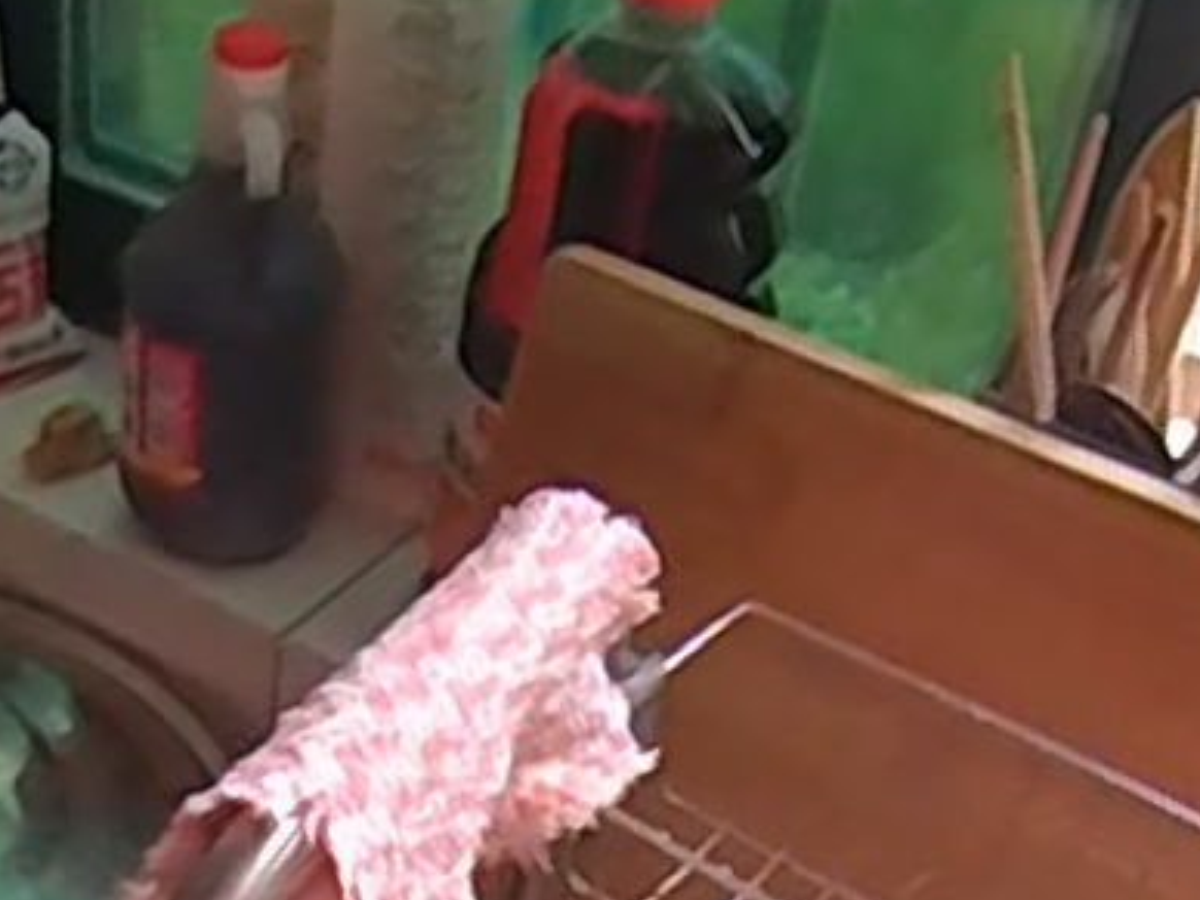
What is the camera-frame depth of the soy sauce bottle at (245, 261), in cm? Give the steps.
Edge pixels: (238, 20), (227, 568)
Real size across the view ≈ 21.9 cm
Size in the image = √((238 - 227)² + (568 - 20)²) = 548 px
Focal length ≈ 2070 px
Depth = focal length × real size / size in the image = 2070 × 21.9 / 548 = 82.7 cm
